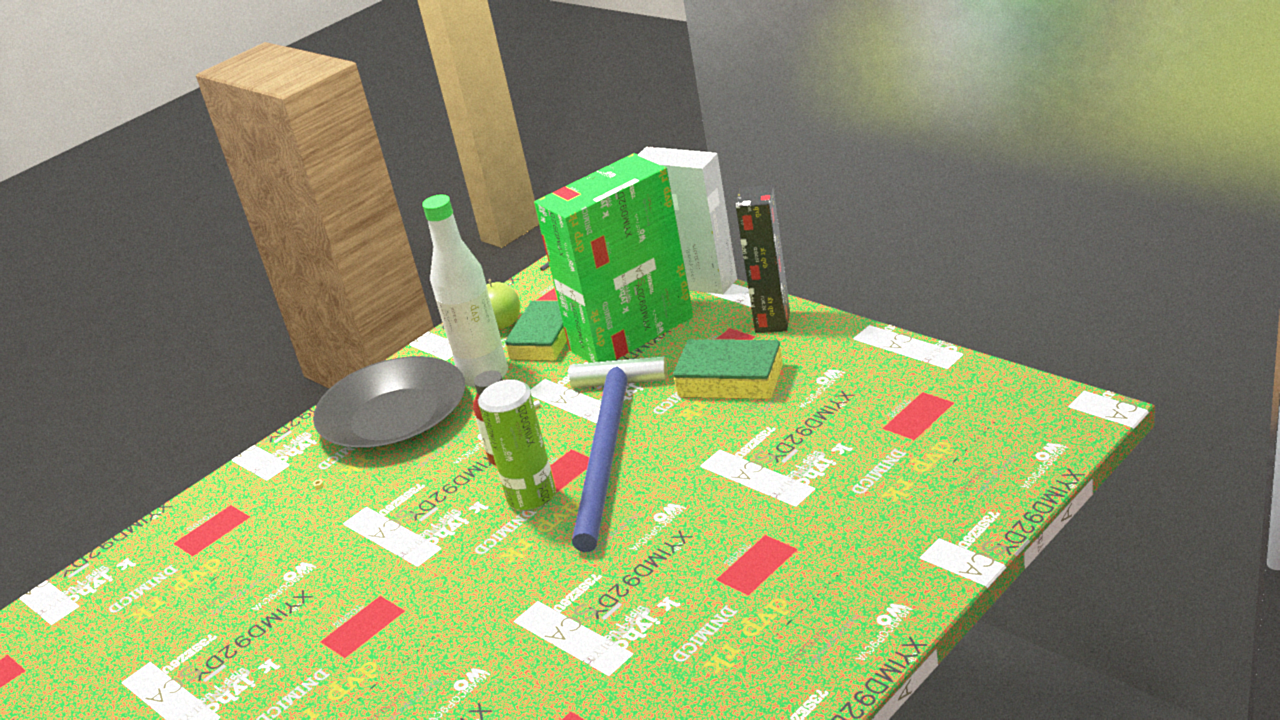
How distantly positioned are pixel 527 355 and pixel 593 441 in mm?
229

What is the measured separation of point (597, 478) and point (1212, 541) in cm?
88.4

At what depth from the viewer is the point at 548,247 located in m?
1.660

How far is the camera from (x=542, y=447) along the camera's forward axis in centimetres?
147.4

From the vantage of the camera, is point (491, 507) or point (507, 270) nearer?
point (491, 507)

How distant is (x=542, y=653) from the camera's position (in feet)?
4.334

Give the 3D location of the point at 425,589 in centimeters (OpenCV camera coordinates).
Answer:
(-21.0, 22.5, 142.4)

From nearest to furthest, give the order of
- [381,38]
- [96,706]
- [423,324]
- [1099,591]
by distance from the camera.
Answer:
[96,706] → [1099,591] → [423,324] → [381,38]

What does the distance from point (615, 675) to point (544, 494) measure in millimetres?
263

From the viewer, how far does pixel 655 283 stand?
5.587 feet

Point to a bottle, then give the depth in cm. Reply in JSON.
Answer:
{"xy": [462, 296], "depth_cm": 164.7}

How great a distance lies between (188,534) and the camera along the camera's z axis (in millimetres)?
1567

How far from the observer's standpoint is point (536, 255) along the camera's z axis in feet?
11.659

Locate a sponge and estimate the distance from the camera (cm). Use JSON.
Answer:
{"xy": [728, 369], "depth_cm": 159.3}

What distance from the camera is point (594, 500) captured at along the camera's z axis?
57.30 inches

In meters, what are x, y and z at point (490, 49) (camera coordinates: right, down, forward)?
(-0.351, -0.729, 3.413)

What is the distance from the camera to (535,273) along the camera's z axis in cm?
192.0

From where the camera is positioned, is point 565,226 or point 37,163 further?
point 37,163

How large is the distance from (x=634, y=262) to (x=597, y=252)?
57 mm
